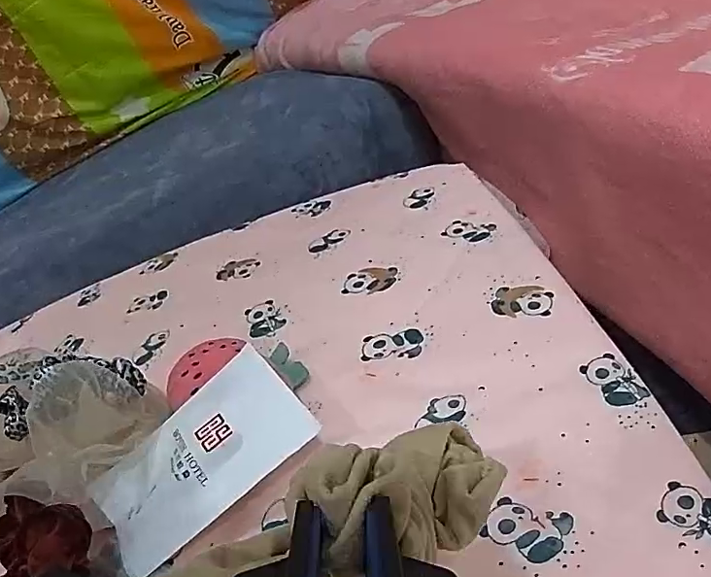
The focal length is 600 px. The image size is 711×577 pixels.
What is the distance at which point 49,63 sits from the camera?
2.809 ft

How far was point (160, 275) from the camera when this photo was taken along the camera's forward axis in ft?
1.603

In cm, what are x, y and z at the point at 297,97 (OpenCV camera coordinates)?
(-8.0, -27.4, 82.8)

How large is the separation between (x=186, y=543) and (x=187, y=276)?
265 mm

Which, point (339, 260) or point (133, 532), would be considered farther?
point (339, 260)

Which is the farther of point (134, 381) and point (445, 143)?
point (445, 143)

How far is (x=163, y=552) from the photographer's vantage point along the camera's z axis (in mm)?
242

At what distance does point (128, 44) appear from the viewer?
2.999 feet

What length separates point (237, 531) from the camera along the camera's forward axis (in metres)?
0.248

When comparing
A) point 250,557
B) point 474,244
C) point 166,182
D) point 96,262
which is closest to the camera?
point 250,557

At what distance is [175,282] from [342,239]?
14.0 cm

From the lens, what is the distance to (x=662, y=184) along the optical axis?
420mm

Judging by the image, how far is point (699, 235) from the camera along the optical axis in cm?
40.5

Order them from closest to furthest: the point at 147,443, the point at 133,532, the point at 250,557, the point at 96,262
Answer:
1. the point at 250,557
2. the point at 133,532
3. the point at 147,443
4. the point at 96,262

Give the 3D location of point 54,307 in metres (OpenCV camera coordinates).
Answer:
(-0.284, 0.011, 0.521)

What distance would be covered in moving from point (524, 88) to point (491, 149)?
108 millimetres

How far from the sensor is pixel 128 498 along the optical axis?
25.8 cm

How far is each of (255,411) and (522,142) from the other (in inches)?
16.54

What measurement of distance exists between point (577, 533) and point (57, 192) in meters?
0.906

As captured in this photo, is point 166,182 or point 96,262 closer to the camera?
point 96,262

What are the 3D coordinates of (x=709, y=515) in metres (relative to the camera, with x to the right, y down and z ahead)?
(0.140, 0.084, 0.194)

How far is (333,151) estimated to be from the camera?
29.99 inches

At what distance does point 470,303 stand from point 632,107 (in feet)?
0.751
